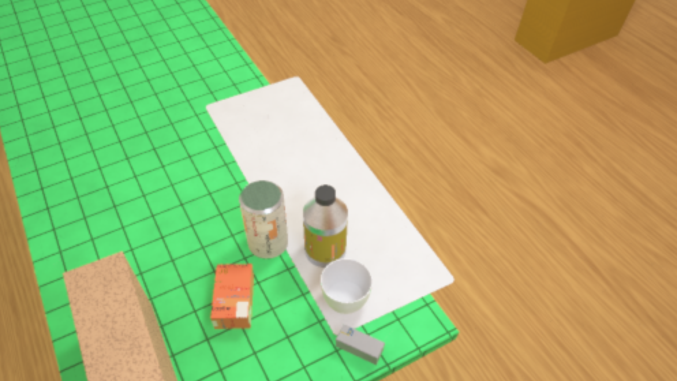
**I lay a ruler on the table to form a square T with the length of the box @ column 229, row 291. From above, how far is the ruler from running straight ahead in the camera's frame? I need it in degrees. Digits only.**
88

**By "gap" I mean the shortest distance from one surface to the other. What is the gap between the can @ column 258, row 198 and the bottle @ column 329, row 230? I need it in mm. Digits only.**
28

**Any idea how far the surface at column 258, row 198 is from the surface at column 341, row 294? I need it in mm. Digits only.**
192

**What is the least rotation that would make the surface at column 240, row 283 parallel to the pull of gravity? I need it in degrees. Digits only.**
90

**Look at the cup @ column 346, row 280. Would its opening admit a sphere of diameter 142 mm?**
no

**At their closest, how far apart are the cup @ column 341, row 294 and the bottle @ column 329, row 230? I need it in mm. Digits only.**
24

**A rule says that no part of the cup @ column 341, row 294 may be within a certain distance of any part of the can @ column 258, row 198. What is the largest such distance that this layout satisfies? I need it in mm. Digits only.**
92

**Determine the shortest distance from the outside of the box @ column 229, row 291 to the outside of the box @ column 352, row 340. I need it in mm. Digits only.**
128

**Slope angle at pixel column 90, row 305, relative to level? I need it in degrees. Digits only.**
0

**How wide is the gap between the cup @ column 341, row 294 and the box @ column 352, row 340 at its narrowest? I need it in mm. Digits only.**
20

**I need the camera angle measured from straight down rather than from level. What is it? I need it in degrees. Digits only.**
41

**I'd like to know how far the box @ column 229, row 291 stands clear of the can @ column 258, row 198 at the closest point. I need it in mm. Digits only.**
32

